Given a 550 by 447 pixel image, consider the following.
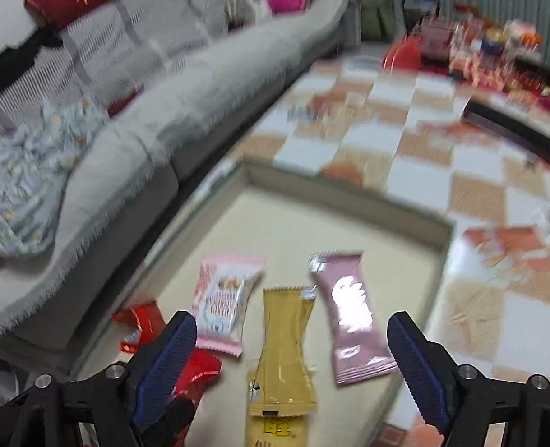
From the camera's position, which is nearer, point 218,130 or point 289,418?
point 289,418

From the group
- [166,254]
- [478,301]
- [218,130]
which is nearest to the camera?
[478,301]

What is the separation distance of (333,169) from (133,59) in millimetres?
1353

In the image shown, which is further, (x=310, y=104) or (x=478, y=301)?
(x=310, y=104)

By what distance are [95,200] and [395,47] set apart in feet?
3.582

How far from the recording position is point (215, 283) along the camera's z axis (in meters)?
0.204

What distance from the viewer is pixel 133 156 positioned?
0.760 m

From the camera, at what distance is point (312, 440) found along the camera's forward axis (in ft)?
0.452

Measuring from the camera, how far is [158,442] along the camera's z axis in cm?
8.7

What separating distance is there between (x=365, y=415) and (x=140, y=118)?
98.1 cm

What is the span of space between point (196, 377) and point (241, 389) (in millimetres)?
32

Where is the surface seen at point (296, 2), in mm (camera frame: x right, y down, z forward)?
(101, -1323, 1270)

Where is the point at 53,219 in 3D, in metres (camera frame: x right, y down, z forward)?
(-0.609, -0.022, 0.586)

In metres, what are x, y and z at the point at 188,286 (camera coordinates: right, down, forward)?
(-0.077, 0.055, 0.234)

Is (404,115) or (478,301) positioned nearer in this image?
(478,301)

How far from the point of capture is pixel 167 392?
0.077 meters

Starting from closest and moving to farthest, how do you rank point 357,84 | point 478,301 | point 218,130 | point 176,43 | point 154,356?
point 154,356
point 478,301
point 357,84
point 218,130
point 176,43

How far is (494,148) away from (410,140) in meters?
0.115

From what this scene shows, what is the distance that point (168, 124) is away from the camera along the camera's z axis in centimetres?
83.4

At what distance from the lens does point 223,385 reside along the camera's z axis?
17.2 centimetres

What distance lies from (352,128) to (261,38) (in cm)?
113.6

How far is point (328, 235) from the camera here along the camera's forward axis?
0.769 ft

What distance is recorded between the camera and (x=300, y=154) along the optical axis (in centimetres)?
31.2
